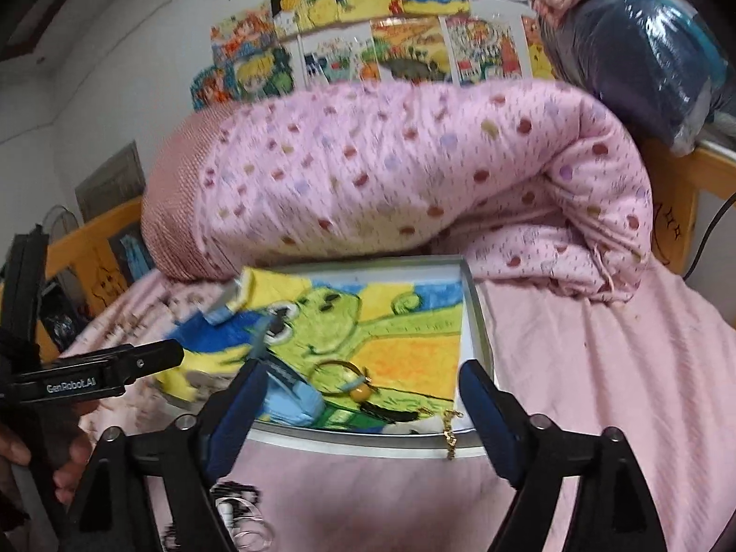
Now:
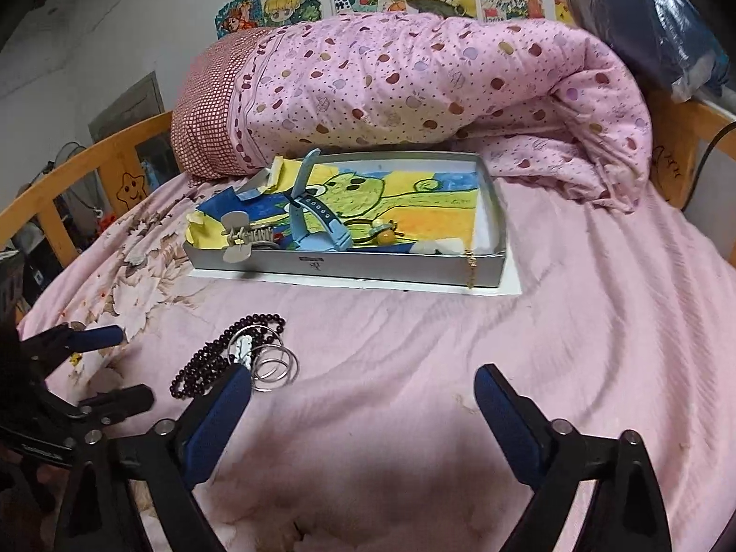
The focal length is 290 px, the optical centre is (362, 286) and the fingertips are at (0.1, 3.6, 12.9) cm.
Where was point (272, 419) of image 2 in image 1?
out of view
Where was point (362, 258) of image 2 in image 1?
[333, 436]
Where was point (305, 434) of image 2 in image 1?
out of view
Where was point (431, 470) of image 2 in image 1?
out of view
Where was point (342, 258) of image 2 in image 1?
[312, 433]
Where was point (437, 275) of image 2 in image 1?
[414, 447]
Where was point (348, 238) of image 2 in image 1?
[318, 401]
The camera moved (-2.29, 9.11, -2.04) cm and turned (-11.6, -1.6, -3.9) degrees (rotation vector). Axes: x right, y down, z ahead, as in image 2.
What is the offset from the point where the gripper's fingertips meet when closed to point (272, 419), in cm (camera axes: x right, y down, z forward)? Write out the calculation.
Match in image 1: out of view, so can't triangulate
Depth ~ 16.5 cm
Right of the camera ~ -5.8 cm
Down from the camera ~ 8.5 cm
Offset = (right, down, depth) - fingertips = (-5.8, 8.5, 16.5) - (0.1, 3.6, 12.9) = (-5.9, 4.9, 3.6) cm
If I closed now, would that point be between the fingertips? no
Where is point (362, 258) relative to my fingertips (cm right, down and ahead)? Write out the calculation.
Match in image 1: (333, 436)
Lens distortion: too large to triangulate
Depth ~ 23.6 cm
Right of the camera = (x - centre x) * depth / focal length = (362 - 362) * 23.6 / 290 = 0.0 cm
Down from the camera = (y - centre y) * depth / focal length = (258 - 286) * 23.6 / 290 = -2.3 cm
Offset = (right, down, depth) - fingertips = (0.0, -2.3, 23.6) - (0.1, 3.6, 12.9) = (-0.1, -5.9, 10.7) cm
If I closed now, would that point be between the fingertips? no
